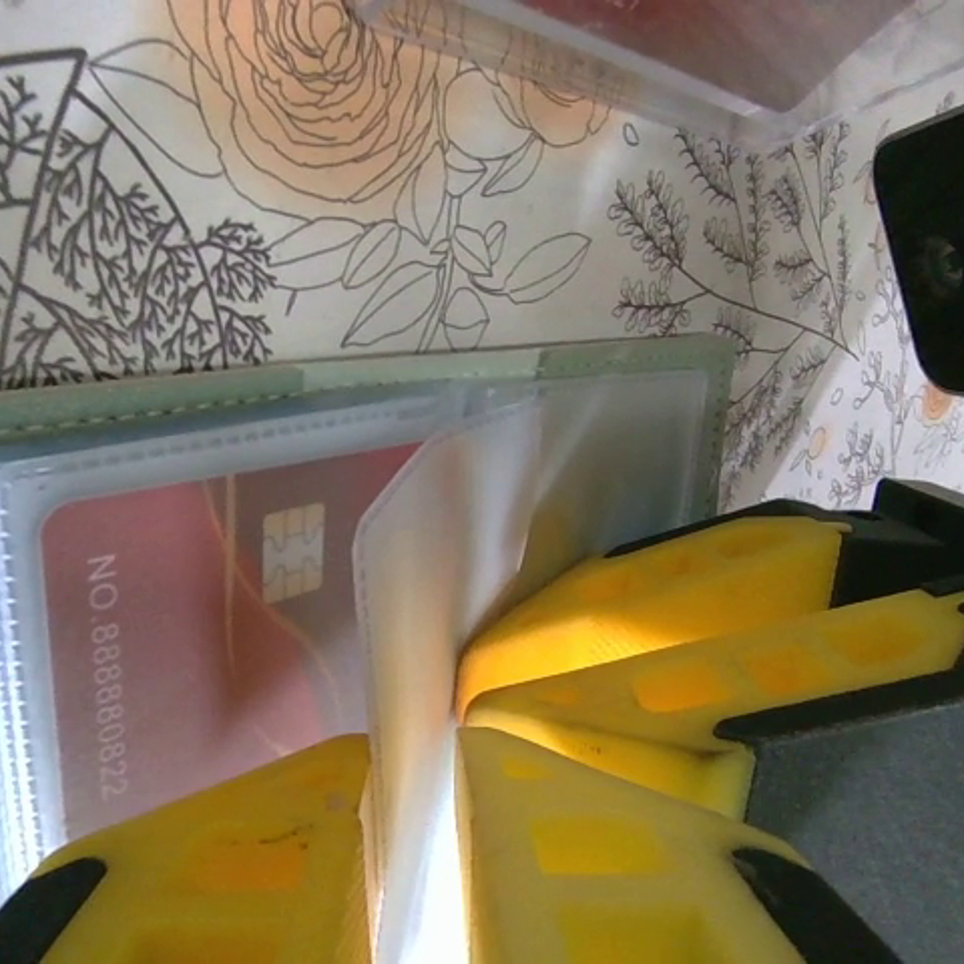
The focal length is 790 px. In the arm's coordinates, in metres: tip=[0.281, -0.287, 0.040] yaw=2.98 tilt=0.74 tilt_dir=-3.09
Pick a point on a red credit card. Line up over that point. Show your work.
Red credit card: pixel (207, 657)
Where the gripper would land: (322, 701)
Gap right in the picture ≈ -0.015 m
Gap up in the picture ≈ 0.013 m
Picture right, in the arm's axes = (cos(yaw), sin(yaw)) = (cos(2.98), sin(2.98)) = (-0.987, 0.161)
Picture up, in the arm's axes = (-sin(yaw), cos(yaw)) = (-0.161, -0.987)
Move = gap right · picture right + gap up · picture up = -0.015 · (-0.987, 0.161) + 0.013 · (-0.161, -0.987) = (0.013, -0.015) m
Target = tip + move = (0.281, -0.287) + (0.013, -0.015) = (0.294, -0.302) m
Length of the move = √(0.013² + (-0.015)²) = 0.01985 m
Lined up before moving (within 0.02 m)? 0.01985 < 0.02, so yes
